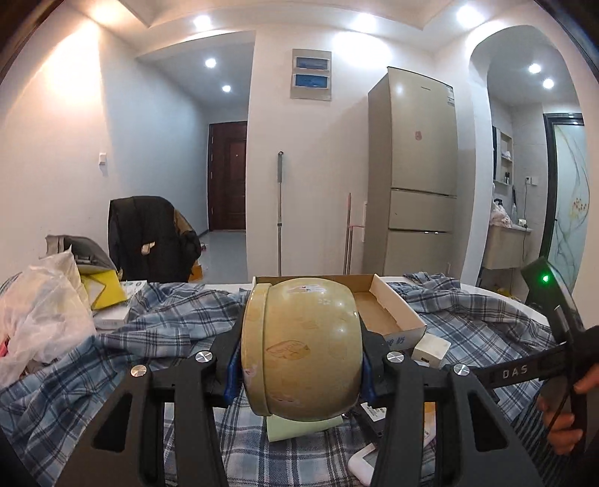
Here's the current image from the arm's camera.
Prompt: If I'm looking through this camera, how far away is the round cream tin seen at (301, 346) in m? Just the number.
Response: 0.08

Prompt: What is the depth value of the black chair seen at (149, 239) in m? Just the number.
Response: 1.21

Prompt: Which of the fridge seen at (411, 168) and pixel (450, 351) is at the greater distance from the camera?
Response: fridge seen at (411, 168)

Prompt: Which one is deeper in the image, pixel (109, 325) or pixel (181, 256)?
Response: pixel (181, 256)

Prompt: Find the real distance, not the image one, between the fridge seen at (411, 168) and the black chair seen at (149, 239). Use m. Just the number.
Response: 1.66

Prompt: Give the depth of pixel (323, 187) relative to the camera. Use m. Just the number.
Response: 1.69

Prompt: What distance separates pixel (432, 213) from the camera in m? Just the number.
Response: 1.28

